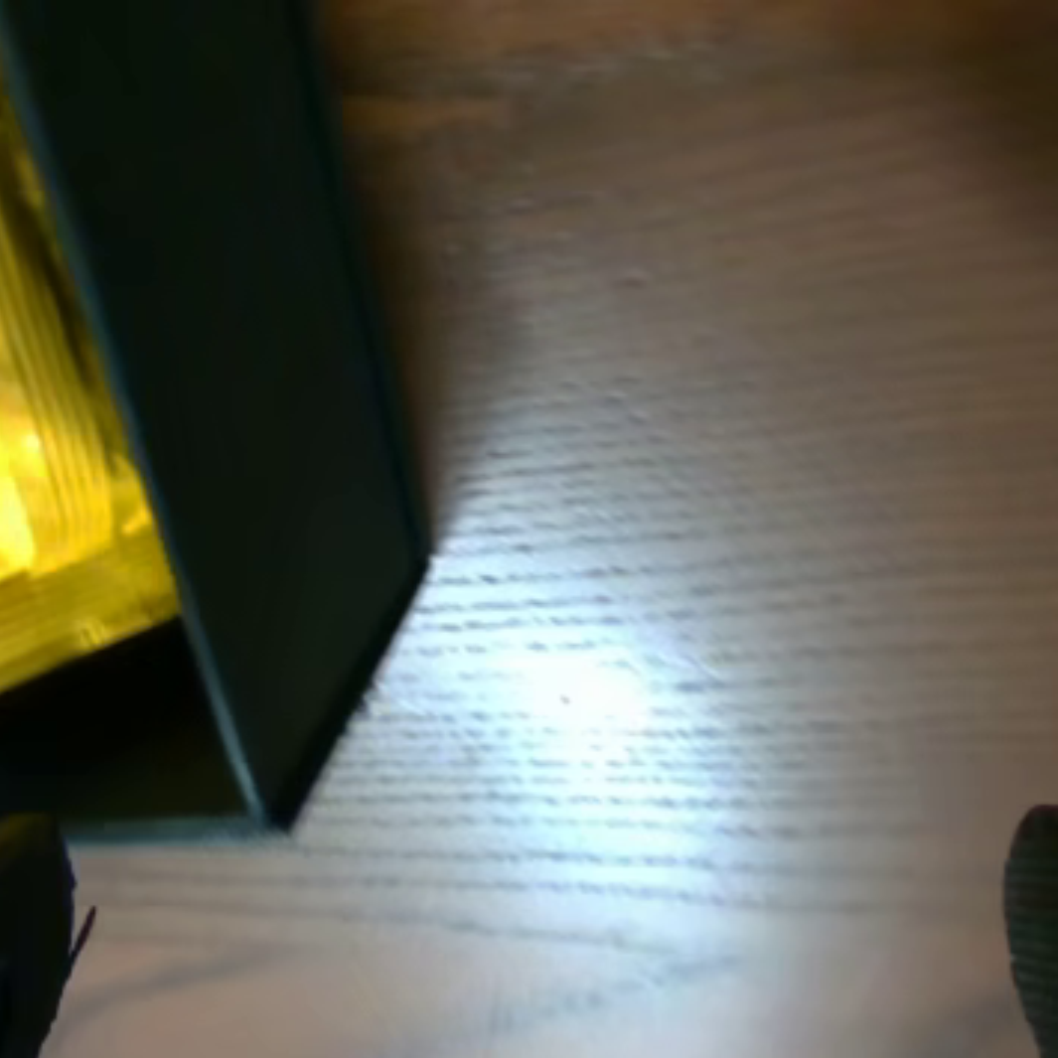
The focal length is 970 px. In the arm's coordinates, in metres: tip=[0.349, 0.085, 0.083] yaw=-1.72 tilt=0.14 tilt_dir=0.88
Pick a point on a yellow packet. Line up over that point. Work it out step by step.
Yellow packet: pixel (13, 567)
Going straight down, the gripper lands at: (588, 542)
Gap right in the picture: about -0.069 m
Gap up in the picture: about 0.019 m (measured in the arm's xy plane; from this camera angle, the point appears below the landing spot)
Picture right, in the arm's axes = (cos(yaw), sin(yaw)) = (cos(-1.72), sin(-1.72)) = (-0.149, -0.989)
Picture up, in the arm's axes = (-sin(yaw), cos(yaw)) = (0.989, -0.149)
Move = gap right * picture right + gap up * picture up = -0.069 * (-0.149, -0.989) + 0.019 * (0.989, -0.149) = (0.029, 0.065) m
Goal = tip + move = (0.349, 0.085) + (0.029, 0.065) = (0.378, 0.150) m
Length of the move = sqrt(0.029^2 + 0.065^2) = 0.071 m
Lined up already (within 0.02 m)? 0.071 >= 0.02, so no
